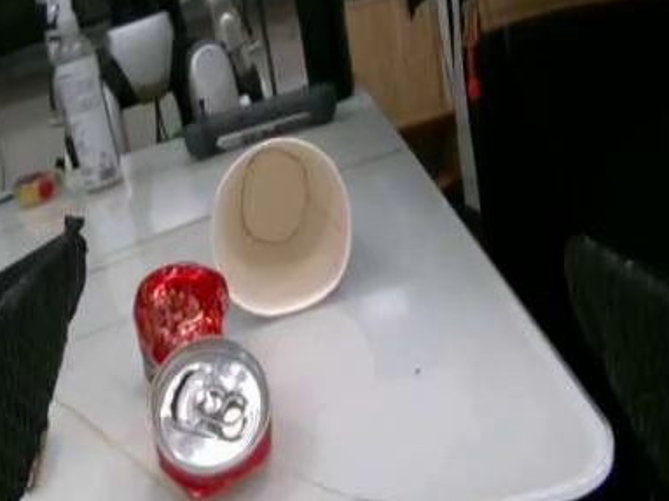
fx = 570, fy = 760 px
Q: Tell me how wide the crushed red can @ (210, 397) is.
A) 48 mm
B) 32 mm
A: A) 48 mm
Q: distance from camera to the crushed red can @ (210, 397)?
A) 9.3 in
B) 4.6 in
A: A) 9.3 in
